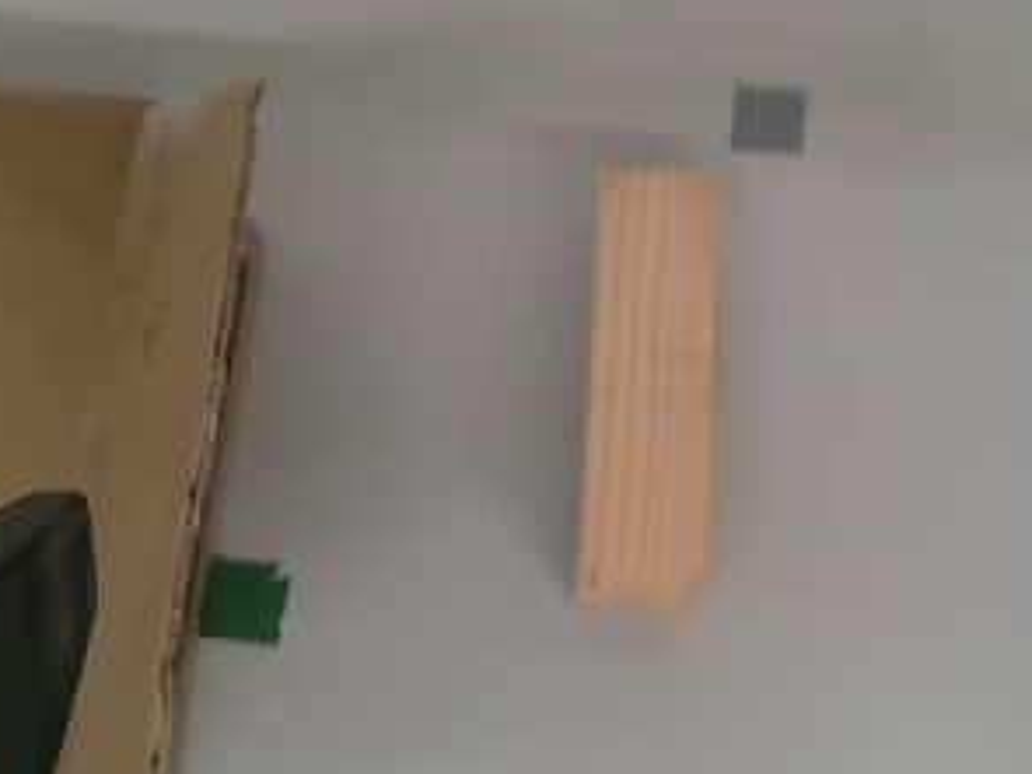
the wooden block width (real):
3 centimetres
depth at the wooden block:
39 centimetres
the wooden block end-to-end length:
13 centimetres
